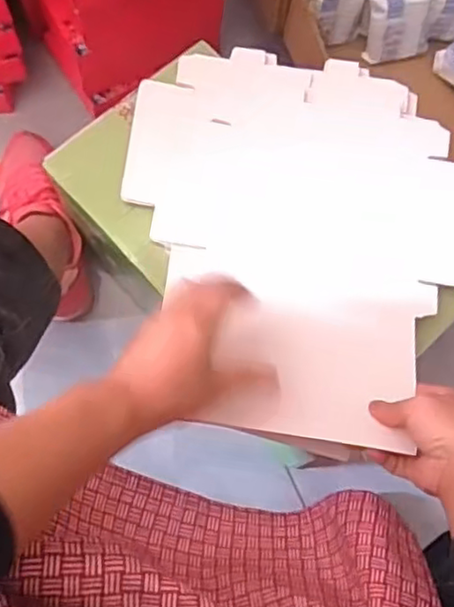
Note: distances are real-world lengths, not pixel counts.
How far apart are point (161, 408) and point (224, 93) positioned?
375 millimetres

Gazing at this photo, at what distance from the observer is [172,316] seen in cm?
42.9

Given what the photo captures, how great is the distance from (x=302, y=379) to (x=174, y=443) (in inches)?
10.88

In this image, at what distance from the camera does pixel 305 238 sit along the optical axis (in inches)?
24.43

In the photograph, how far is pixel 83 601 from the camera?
0.361 m

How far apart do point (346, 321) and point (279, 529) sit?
19.1 centimetres

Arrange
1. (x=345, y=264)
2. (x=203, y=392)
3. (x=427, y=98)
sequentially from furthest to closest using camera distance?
(x=427, y=98) → (x=345, y=264) → (x=203, y=392)

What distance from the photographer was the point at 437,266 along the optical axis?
59.9cm

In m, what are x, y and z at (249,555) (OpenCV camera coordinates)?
(0.019, 0.204, 0.507)

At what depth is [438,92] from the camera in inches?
31.57

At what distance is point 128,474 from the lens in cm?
49.6

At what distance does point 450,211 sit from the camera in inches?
24.23

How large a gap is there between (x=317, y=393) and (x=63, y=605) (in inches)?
9.90

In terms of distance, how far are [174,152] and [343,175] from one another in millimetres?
167

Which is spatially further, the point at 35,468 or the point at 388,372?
the point at 388,372

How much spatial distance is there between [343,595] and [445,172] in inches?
15.86

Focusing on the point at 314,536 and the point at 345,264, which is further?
the point at 345,264

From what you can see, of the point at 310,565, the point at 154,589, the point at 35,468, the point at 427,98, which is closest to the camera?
the point at 35,468

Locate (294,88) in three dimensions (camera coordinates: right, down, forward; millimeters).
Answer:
(68, -215, 653)

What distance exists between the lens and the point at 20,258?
0.628m

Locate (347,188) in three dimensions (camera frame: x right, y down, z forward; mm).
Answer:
(119, -113, 632)

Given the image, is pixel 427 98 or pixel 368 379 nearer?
pixel 368 379

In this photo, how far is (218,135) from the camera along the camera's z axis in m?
0.639
